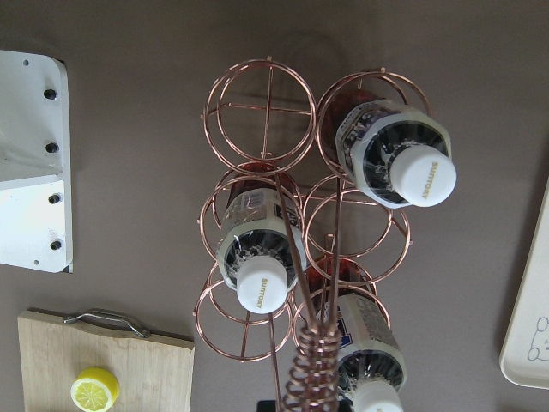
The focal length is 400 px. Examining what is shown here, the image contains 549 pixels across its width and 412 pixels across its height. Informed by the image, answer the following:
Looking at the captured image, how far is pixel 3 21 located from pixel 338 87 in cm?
37.1

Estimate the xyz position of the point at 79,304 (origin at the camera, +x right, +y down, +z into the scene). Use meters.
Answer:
(-0.260, 0.127, 0.530)

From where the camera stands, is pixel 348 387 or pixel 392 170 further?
pixel 348 387

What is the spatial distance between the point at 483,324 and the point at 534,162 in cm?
19.6

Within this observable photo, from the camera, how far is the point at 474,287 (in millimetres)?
462

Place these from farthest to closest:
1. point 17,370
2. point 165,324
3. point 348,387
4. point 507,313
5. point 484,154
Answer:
point 17,370 → point 165,324 → point 507,313 → point 484,154 → point 348,387

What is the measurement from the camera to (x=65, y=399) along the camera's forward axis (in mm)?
564

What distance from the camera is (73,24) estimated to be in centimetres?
42.6

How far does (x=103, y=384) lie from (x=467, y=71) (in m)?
0.575

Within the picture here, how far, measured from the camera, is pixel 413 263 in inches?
18.17

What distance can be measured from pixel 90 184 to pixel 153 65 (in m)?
0.162

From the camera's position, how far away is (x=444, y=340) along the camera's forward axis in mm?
485

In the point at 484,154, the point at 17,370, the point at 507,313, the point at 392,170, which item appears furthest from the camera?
the point at 17,370

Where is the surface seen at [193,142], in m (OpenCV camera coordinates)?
(-0.092, -0.074, 0.449)

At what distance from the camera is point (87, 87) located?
0.444 metres

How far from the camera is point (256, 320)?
19.82 inches

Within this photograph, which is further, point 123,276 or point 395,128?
point 123,276

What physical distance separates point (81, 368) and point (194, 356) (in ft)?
0.521

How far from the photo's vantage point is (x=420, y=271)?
18.25 inches

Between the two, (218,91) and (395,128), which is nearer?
(395,128)

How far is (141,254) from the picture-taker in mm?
497

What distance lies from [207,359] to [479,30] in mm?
494

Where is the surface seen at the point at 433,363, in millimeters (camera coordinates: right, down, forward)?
(197, 193, 496)
